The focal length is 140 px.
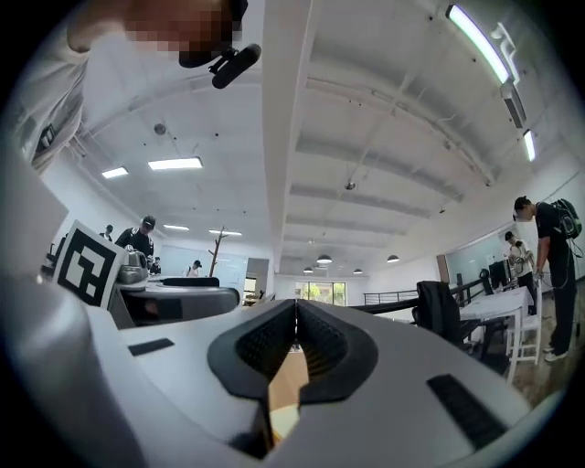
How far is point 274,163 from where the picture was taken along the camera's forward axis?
1.144m

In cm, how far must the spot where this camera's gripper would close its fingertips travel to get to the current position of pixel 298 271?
732.1

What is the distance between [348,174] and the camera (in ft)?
9.989

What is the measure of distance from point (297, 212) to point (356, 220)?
7.414 feet

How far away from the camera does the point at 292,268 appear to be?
7.177 metres

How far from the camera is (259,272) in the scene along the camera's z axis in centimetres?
579.2

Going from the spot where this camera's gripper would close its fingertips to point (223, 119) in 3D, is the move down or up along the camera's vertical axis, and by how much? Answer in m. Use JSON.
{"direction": "up", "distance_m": 2.090}

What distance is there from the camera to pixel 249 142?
2386 millimetres

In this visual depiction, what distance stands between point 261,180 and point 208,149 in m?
1.460

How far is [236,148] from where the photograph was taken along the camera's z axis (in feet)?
8.246

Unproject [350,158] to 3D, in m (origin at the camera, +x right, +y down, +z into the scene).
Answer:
(1.117, -1.498, 2.489)

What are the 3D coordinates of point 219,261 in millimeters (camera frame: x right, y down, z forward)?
(-3227, 1250, 5446)

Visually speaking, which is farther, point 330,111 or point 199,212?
point 199,212

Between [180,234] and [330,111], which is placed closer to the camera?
[330,111]

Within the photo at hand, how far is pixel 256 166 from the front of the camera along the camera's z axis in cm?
297.9

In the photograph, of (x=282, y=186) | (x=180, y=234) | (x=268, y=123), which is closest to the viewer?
(x=268, y=123)

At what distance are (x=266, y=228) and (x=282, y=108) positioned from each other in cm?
532.3

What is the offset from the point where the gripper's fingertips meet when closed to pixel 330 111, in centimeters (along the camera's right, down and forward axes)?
(58.3, -202.6, 169.2)

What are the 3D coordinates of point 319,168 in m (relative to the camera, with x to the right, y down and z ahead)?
(0.559, -1.474, 2.986)

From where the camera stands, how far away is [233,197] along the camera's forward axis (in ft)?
13.428

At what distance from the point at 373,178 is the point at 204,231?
22.523ft

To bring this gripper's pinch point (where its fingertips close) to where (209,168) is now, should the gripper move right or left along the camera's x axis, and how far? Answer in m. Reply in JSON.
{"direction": "left", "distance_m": 2.140}

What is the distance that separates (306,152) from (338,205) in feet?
7.261

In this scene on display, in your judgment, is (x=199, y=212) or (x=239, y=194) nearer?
(x=239, y=194)

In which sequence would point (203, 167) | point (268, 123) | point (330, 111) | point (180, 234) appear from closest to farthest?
point (268, 123)
point (330, 111)
point (203, 167)
point (180, 234)

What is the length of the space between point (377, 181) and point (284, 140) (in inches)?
126.47

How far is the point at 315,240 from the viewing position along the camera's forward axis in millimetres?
6295
